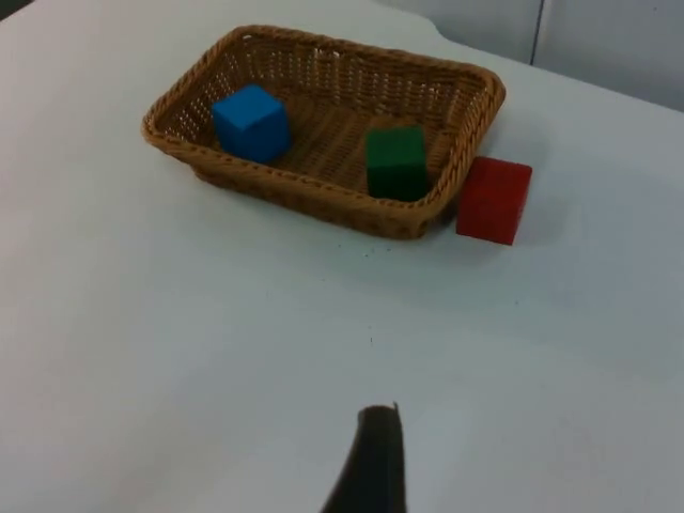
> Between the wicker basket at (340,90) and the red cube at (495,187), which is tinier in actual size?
red cube
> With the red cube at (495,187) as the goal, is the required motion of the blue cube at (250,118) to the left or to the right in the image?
right
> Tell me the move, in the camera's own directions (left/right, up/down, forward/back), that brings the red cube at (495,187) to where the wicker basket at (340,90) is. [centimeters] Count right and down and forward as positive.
[-12.4, -11.6, 13.4]
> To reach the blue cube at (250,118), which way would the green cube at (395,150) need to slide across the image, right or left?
left
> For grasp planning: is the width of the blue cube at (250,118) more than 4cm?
yes
